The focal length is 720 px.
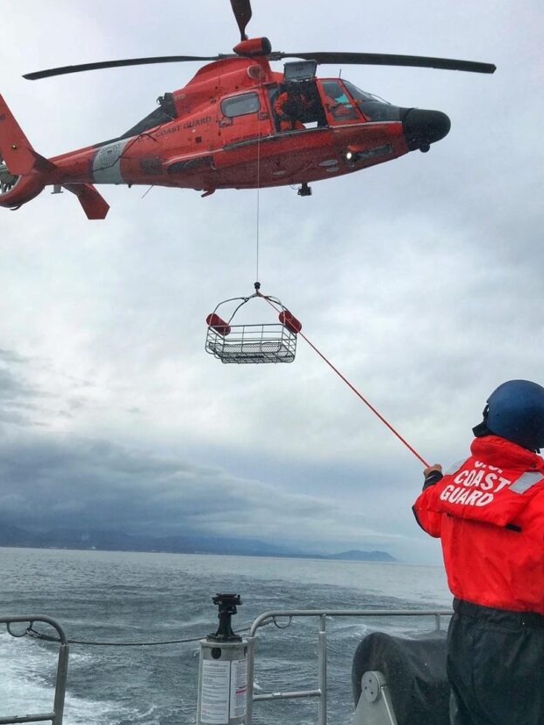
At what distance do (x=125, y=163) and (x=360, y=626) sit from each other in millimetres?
12346

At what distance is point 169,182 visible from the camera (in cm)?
1044

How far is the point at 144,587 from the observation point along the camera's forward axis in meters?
30.9

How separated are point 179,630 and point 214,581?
77.5 ft

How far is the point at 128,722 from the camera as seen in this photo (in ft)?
29.8

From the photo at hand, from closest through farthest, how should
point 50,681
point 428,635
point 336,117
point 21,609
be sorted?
point 428,635
point 336,117
point 50,681
point 21,609

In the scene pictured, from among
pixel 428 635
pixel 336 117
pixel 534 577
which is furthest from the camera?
pixel 336 117

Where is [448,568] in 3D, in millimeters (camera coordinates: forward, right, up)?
(2501, 617, -717)

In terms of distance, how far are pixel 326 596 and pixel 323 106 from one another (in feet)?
78.2

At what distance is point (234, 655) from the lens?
3278mm

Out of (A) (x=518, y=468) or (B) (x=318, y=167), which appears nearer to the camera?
(A) (x=518, y=468)

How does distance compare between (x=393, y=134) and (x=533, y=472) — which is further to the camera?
(x=393, y=134)

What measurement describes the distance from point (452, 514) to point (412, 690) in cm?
189

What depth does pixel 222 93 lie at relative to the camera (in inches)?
400

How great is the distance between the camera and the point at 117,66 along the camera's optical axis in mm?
9912

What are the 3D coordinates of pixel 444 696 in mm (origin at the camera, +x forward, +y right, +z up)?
(4020, 964, -1864)

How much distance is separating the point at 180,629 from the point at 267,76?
42.2 feet

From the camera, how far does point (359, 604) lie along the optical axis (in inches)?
1024

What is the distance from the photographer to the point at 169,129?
10.3 m

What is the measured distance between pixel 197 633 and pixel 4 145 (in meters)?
11.2

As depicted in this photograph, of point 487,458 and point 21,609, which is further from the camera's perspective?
point 21,609

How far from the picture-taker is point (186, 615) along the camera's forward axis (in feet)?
65.6

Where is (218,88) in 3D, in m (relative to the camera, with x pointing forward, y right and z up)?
(10.24, -0.78, 3.95)
